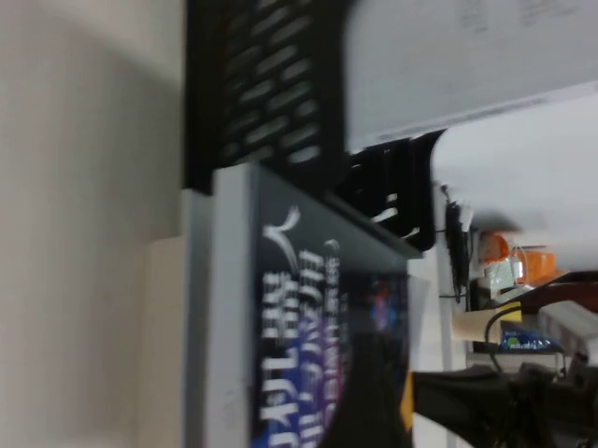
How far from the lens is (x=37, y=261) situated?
9.61 inches

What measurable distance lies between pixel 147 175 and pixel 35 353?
0.117 m

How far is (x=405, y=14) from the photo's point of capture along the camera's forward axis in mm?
292

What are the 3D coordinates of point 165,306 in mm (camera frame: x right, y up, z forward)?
(-66, -38, 288)

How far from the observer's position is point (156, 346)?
0.288m

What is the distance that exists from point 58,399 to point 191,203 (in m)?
0.103

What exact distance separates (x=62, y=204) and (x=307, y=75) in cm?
14.2

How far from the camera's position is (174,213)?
0.331 metres

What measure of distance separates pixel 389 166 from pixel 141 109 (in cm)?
25.0

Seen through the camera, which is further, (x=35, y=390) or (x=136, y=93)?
(x=136, y=93)

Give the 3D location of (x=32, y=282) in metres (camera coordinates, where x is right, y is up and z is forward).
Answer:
(-0.111, -0.021, 0.240)

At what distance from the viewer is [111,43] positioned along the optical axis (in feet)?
1.012

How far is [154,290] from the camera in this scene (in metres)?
0.297

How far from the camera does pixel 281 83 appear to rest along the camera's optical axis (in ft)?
1.024

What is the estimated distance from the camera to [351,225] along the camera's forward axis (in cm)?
33.8

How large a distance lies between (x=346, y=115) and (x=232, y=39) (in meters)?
0.095

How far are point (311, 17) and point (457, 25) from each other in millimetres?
80

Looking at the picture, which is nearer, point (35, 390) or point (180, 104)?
point (35, 390)

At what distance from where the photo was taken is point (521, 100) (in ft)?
0.826

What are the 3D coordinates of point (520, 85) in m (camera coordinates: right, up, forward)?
(0.100, 0.065, 0.253)
